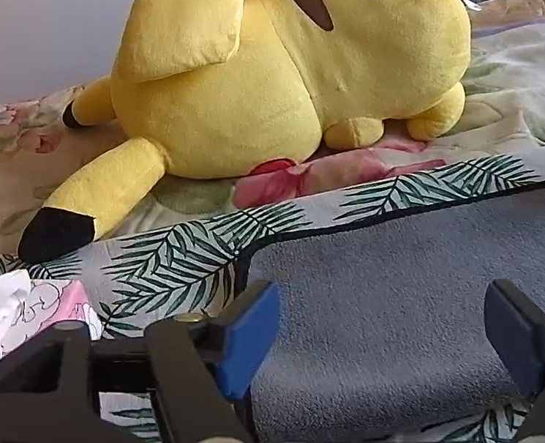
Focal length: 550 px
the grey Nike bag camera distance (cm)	No grey Nike bag visible
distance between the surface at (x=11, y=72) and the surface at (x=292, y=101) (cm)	132.9
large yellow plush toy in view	Yes
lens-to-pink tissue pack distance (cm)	31.7
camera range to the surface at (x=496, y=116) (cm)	53.9
